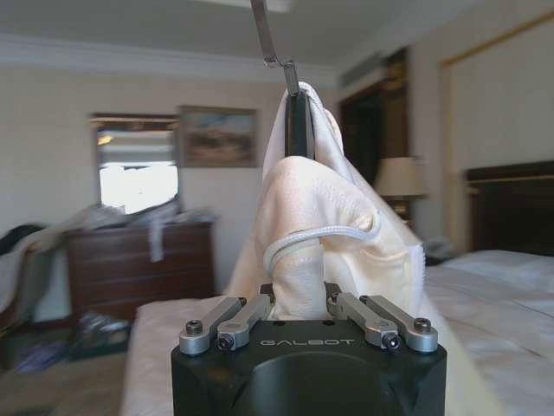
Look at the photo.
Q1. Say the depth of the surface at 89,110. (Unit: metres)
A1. approximately 3.072 metres

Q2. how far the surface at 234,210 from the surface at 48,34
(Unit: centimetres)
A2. approximately 218.0 centimetres

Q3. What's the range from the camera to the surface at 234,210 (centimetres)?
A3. approximately 356.0 centimetres

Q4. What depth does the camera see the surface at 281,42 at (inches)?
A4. approximately 126.6 inches

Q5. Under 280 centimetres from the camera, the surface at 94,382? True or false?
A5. true

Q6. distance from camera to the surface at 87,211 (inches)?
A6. approximately 107.3 inches

